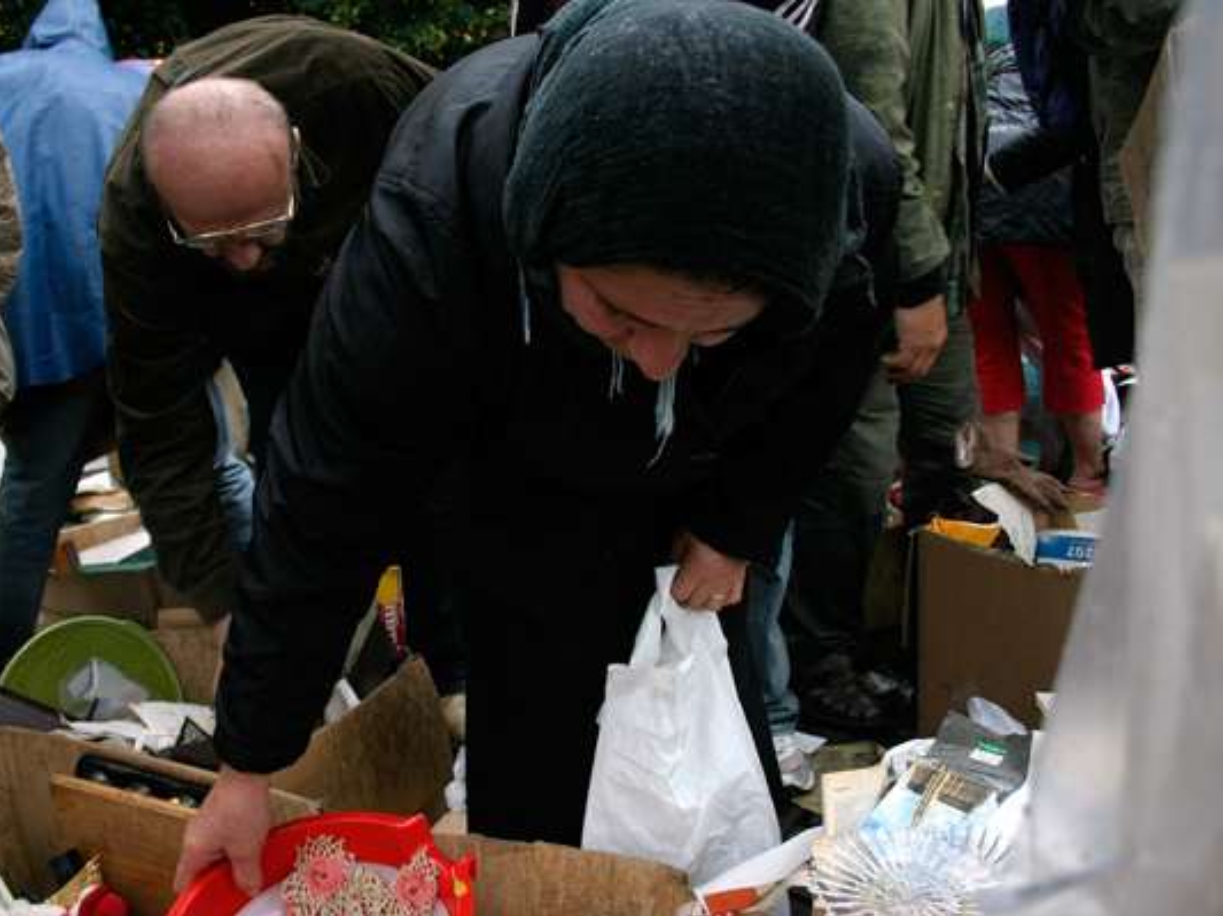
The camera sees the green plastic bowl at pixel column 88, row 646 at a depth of 263 centimeters.
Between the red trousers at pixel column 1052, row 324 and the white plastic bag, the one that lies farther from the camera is the red trousers.
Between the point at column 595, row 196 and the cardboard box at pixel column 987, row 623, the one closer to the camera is the point at column 595, row 196.
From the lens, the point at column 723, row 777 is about 183 centimeters away.
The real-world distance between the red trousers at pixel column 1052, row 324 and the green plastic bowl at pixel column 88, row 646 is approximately 201 centimeters.
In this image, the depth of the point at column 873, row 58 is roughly 229 centimeters.
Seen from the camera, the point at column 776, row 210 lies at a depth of 132 centimeters.
